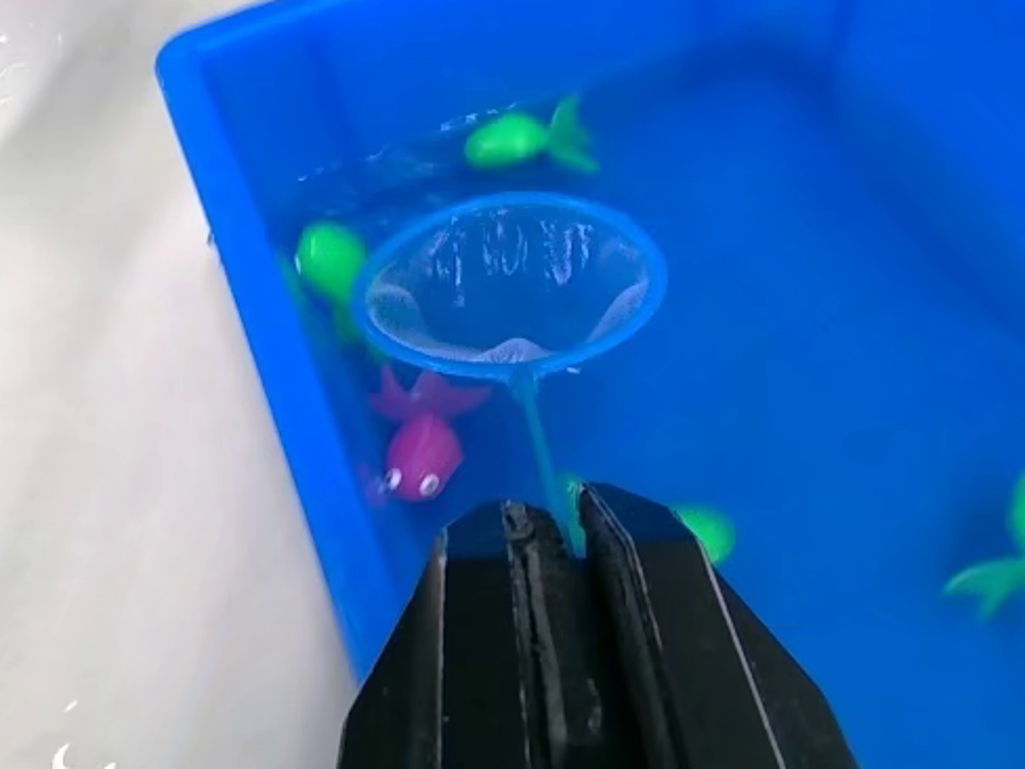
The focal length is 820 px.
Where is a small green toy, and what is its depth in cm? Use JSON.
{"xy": [515, 135], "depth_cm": 23.9}
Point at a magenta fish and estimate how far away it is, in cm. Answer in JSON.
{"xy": [423, 450], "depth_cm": 19.5}
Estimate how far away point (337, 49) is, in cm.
21.6
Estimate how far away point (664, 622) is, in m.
0.064
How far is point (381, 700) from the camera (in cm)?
6.2
